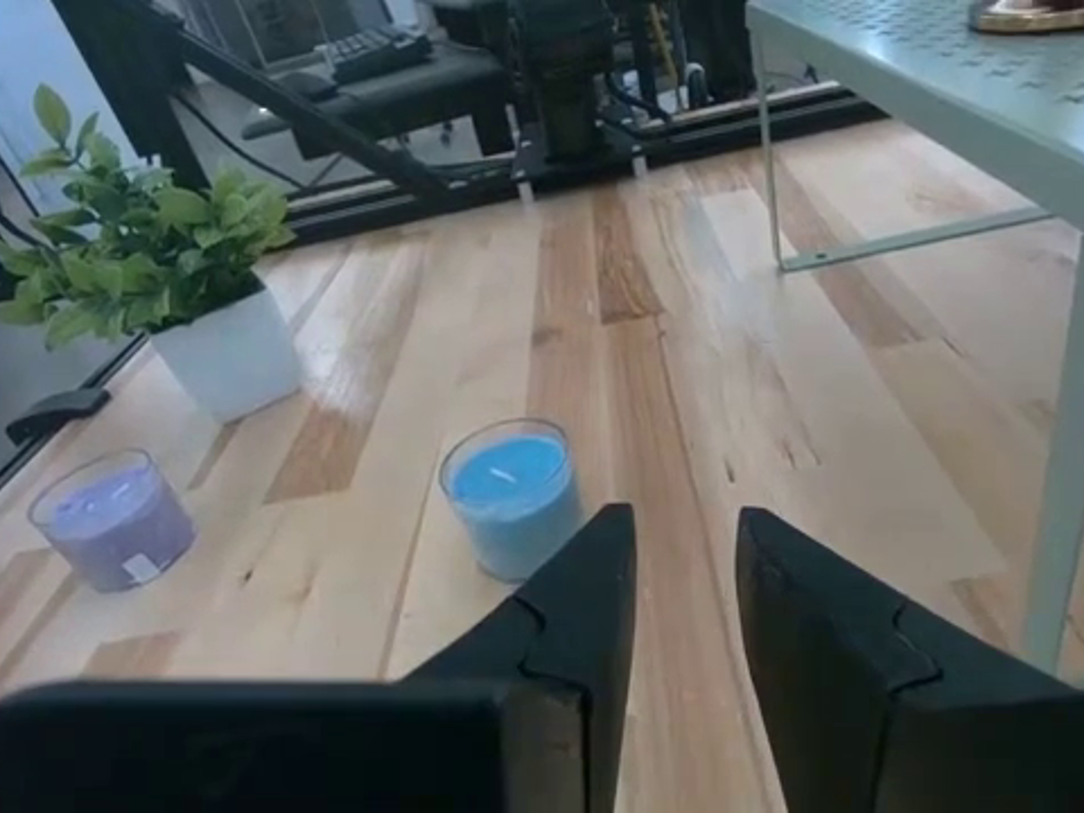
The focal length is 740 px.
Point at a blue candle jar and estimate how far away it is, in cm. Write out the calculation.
Location: (509, 475)
Edges: (463, 523), (572, 470)
Span in pixels = sqrt((572 - 463)^2 + (523 - 470)^2) = 121 px
True span ≈ 4.5 cm
Distance = focal length * true span / span in pixels = 740 * 4.5 / 121 = 27.5 cm
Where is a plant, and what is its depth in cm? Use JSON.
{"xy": [143, 267], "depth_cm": 35.5}
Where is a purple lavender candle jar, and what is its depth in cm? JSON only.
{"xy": [116, 527], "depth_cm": 31.9}
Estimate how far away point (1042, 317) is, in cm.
36.8
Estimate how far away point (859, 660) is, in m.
0.063
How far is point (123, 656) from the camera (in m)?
0.297
